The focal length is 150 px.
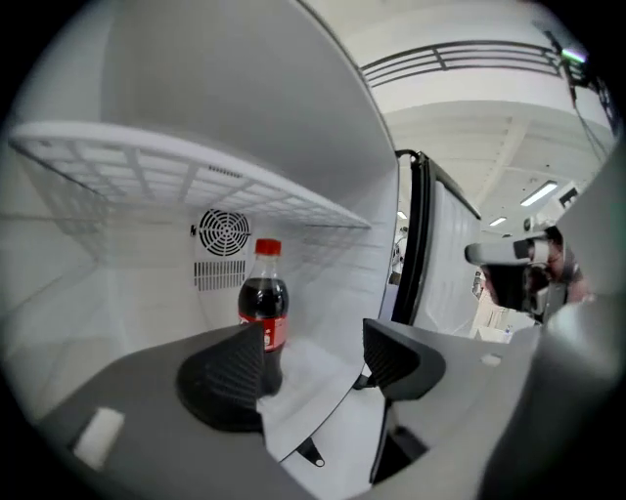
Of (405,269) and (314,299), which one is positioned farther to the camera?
(314,299)

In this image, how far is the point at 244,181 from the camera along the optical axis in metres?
0.082

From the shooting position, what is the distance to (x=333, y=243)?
29.3 cm

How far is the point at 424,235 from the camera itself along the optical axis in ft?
0.671

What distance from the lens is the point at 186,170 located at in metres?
0.062

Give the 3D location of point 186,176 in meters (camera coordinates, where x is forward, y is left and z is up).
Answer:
(0.070, 0.079, 0.046)

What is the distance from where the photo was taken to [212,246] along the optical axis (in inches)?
7.86

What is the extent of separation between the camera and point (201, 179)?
3.01 inches

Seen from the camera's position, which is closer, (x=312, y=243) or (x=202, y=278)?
(x=202, y=278)

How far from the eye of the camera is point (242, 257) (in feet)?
0.820

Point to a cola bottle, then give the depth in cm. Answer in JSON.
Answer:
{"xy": [261, 314], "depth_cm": 15.4}

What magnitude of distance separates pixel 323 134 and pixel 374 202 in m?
0.140

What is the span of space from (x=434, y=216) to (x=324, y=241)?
213mm

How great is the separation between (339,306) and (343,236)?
0.452ft

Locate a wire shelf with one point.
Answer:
(176, 181)

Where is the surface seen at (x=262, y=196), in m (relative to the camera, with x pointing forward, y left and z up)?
(0.117, 0.042, 0.044)

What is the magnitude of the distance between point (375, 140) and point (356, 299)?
26.0 centimetres

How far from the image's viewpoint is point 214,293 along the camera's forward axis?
21.9 centimetres

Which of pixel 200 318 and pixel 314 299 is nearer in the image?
pixel 200 318
